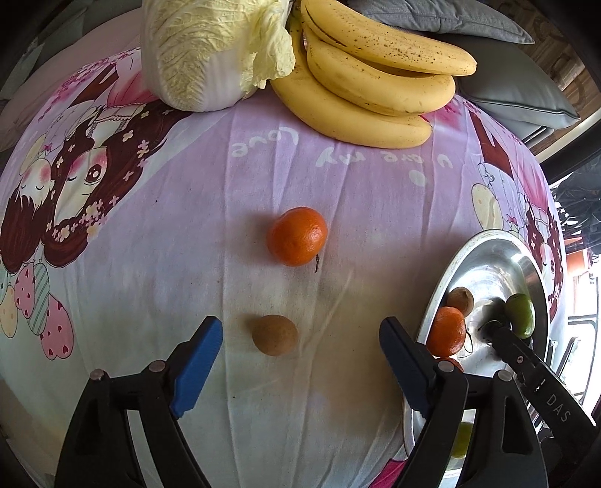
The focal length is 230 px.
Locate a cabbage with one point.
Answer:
(210, 48)

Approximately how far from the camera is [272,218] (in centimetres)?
15.1

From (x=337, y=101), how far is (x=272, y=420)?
236 mm

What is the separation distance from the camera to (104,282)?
4.97 inches

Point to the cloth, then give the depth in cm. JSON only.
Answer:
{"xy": [188, 225], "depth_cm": 14.3}

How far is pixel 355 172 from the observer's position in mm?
168

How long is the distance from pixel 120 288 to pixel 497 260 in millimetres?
324

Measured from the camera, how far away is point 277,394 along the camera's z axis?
0.422 ft

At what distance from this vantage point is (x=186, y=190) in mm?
147

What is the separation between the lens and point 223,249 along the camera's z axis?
14.3 centimetres

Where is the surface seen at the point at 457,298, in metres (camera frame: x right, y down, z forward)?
(0.120, 0.031, 0.143)

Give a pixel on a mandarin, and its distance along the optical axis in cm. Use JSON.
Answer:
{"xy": [297, 236], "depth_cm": 12.5}

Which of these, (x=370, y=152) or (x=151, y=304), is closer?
(x=151, y=304)

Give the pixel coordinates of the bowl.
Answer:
(500,255)

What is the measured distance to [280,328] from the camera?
0.12m

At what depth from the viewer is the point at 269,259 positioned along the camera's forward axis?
0.479 feet

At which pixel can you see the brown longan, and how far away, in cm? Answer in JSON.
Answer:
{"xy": [275, 335], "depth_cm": 12.2}

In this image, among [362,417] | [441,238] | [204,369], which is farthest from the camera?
[441,238]

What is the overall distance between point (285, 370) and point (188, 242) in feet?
0.34

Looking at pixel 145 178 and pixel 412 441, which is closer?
pixel 412 441

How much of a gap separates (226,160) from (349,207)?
3.83 inches

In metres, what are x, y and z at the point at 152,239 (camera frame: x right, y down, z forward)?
(-0.103, -0.013, 0.138)
